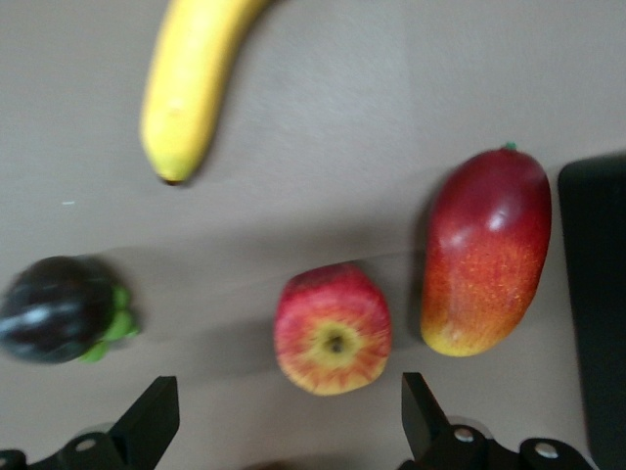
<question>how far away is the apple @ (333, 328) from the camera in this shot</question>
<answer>approx. 19.3 centimeters</answer>
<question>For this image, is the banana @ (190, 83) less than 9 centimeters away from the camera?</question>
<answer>no</answer>
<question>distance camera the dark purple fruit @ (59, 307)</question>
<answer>approx. 20.4 centimeters</answer>
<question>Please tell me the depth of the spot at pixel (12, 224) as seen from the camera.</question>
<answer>approx. 24.5 centimeters</answer>
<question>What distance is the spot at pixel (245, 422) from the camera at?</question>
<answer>approx. 27.0 centimeters</answer>
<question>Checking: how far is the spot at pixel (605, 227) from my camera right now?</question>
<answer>approx. 20.5 centimeters</answer>
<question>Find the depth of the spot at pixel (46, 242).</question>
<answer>approx. 24.6 centimeters</answer>
